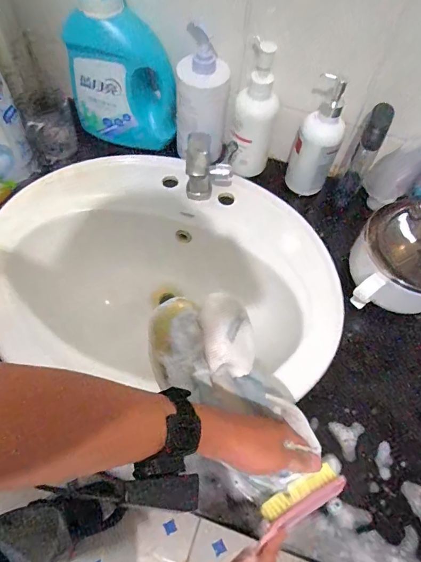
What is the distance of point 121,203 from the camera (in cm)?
66.8

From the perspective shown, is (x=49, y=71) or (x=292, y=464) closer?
(x=292, y=464)

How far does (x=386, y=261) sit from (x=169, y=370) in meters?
0.36

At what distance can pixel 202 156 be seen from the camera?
53.2 centimetres

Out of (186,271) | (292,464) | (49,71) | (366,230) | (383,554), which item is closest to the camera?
(292,464)

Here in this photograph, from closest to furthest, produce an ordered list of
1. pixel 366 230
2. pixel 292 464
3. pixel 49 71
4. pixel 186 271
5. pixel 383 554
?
1. pixel 292 464
2. pixel 383 554
3. pixel 366 230
4. pixel 186 271
5. pixel 49 71

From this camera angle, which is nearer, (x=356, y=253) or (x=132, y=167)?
(x=356, y=253)

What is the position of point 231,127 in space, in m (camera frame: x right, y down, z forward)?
(0.035, -0.255, 0.661)

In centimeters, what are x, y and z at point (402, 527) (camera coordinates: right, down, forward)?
(22.8, 29.1, 47.2)

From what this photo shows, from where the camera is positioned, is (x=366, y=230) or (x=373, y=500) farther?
(x=366, y=230)

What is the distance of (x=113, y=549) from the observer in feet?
3.56

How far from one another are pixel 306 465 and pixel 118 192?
0.50 m

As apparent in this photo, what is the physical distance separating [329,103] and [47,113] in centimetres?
43.4

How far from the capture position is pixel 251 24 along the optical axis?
1.849ft

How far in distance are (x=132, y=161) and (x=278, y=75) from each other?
0.913 ft

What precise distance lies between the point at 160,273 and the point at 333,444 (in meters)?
0.37

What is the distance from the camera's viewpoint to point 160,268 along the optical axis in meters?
0.67

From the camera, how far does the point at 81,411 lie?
0.30 metres

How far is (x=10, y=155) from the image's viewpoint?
64.1cm

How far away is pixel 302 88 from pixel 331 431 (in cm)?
51.6

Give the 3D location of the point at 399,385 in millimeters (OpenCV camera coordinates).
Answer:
(261, 143, 548)

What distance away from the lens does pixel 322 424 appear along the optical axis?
1.698 ft

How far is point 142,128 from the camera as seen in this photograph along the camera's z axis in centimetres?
70.2
